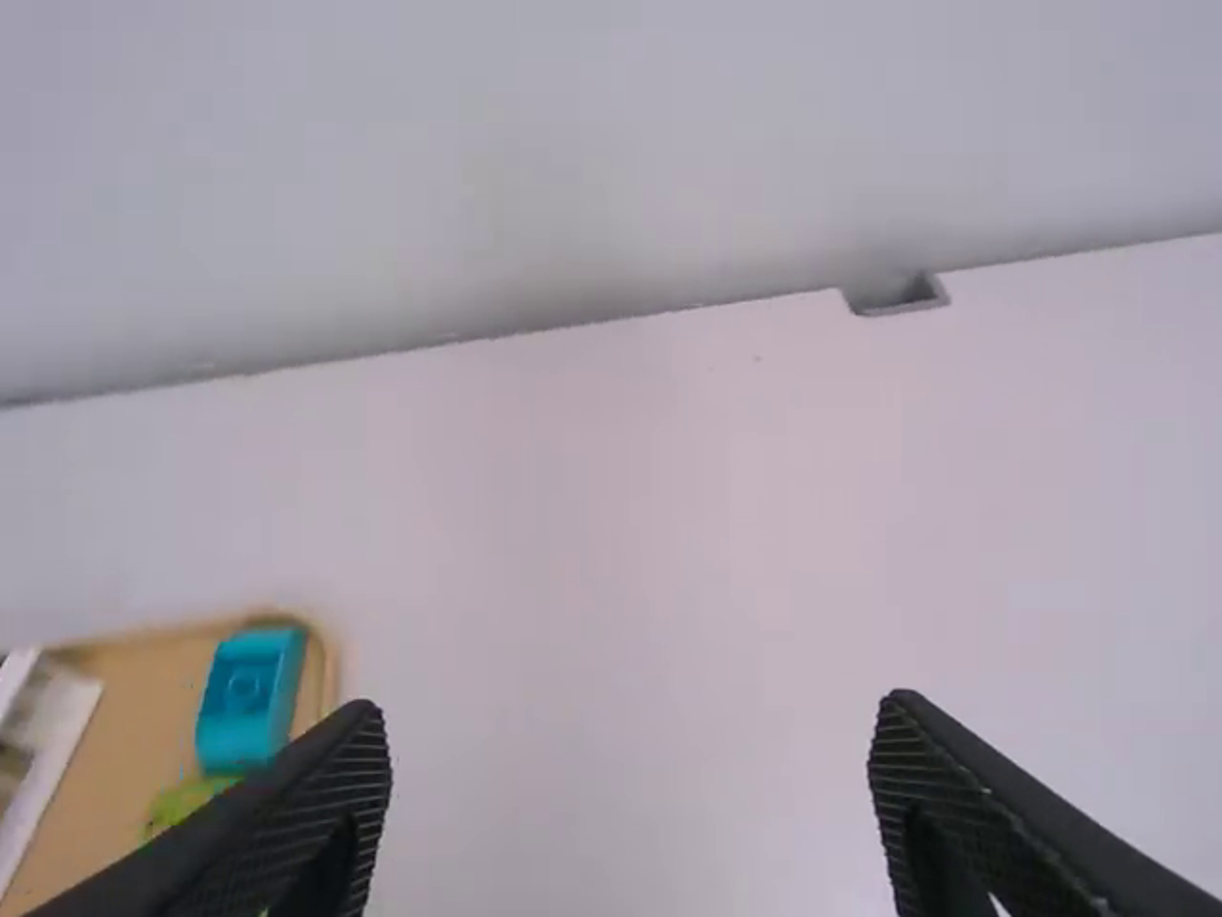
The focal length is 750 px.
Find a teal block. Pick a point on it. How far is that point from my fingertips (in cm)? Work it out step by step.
Where the fingertips would meet: pixel (631, 736), depth ≈ 9.5 cm
Teal block: pixel (251, 698), depth ≈ 31.3 cm
Forward = object depth - fingertip depth = 31.3 - 9.5 = 21.8 cm
Right of the fingertips ≈ -16.0 cm
Down from the fingertips ≈ 6.4 cm
Distance = √(forward² + right² + down²) = √(21.8² + (-16.0)² + 6.4²) = 27.8 cm
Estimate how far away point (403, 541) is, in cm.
38.7
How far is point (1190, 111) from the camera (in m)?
0.459
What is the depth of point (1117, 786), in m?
0.306
